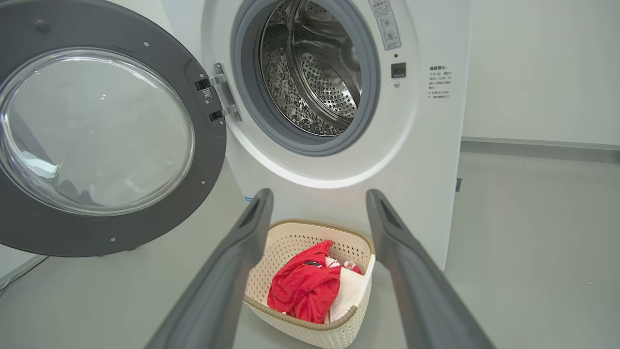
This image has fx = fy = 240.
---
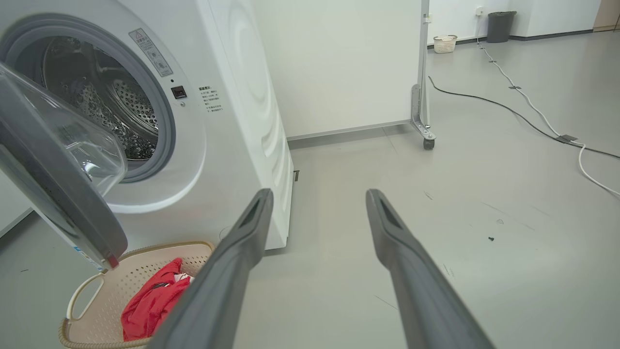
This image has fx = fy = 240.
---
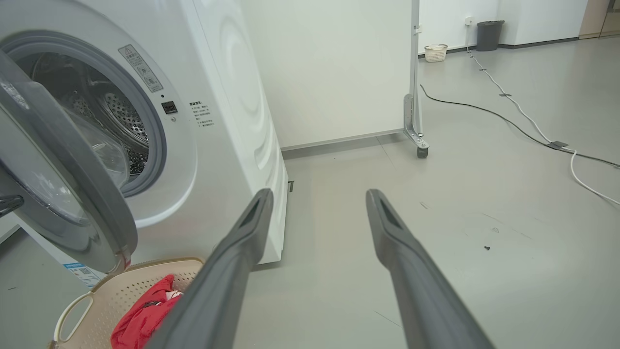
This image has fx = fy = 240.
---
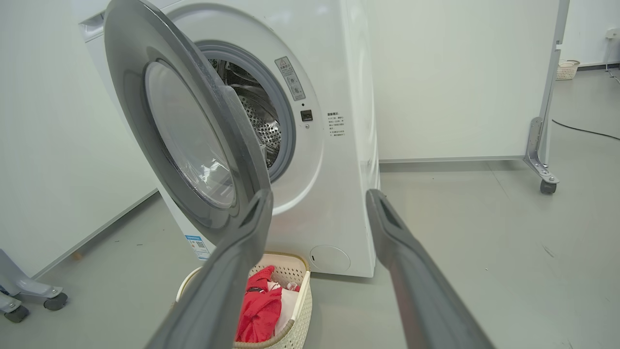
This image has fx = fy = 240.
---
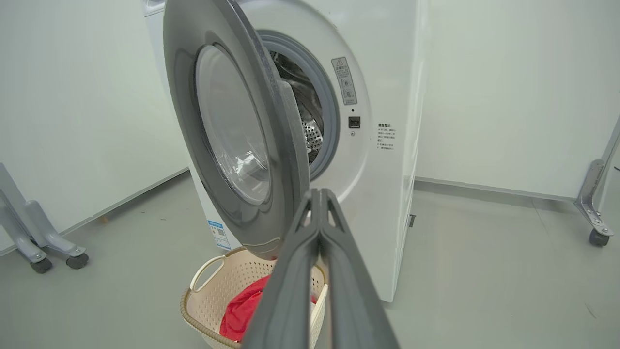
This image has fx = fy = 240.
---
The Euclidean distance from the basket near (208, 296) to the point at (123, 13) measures 129.1 centimetres.
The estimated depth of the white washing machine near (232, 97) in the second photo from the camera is 44.5 centimetres.
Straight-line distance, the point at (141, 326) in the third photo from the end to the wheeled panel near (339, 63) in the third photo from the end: 105.0 centimetres.
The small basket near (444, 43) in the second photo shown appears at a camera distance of 248.7 centimetres.
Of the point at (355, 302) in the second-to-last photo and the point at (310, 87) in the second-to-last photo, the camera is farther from the point at (355, 302) in the second-to-last photo.
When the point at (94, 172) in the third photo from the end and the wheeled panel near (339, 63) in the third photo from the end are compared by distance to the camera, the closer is the point at (94, 172) in the third photo from the end.
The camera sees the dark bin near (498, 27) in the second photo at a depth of 235.9 centimetres.
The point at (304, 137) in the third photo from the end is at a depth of 112.8 centimetres.
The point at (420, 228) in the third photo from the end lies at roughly 70.0 centimetres from the camera.
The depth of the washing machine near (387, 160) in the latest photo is 43.6 centimetres.
